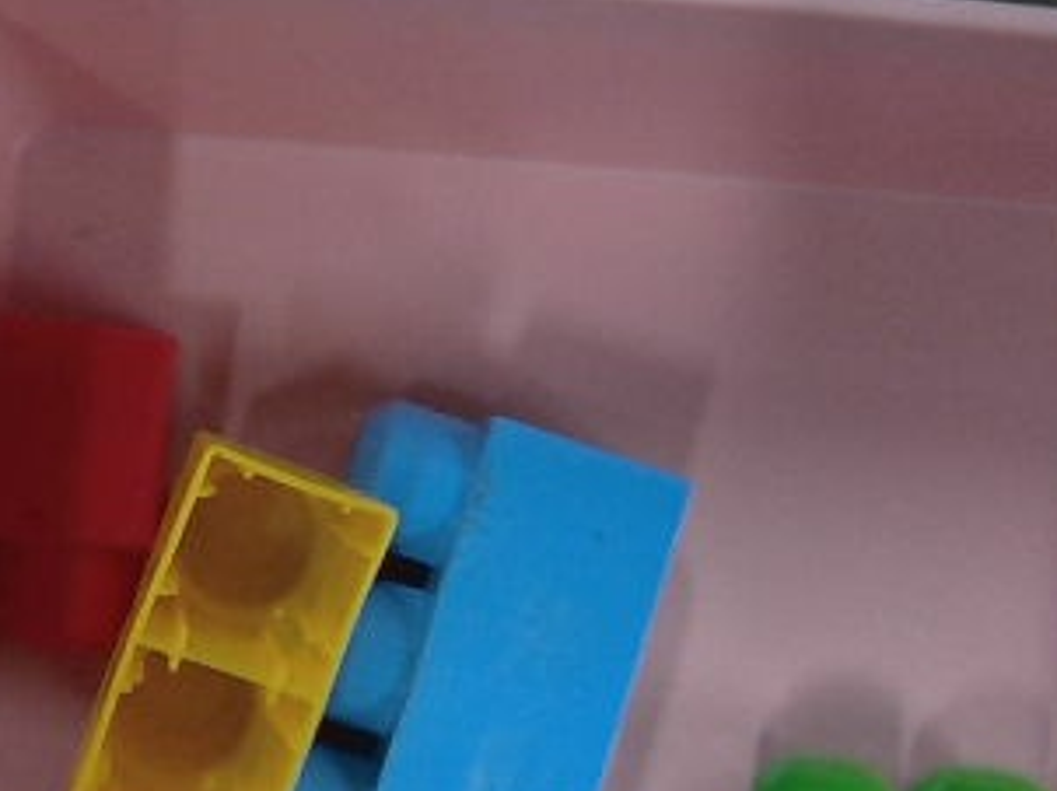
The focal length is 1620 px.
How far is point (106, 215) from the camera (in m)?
0.328
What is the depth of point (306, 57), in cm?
27.2
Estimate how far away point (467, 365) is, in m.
0.339
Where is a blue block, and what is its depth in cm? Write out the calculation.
Position in the image: (554, 533)
Edge pixels: (352, 655), (618, 729)
Span in the image = √((618 - 352)² + (729 - 655)²) = 276 px
True span ≈ 5.1 cm
Depth = focal length · true span / span in the image = 1620 · 5.1 / 276 = 29.9 cm
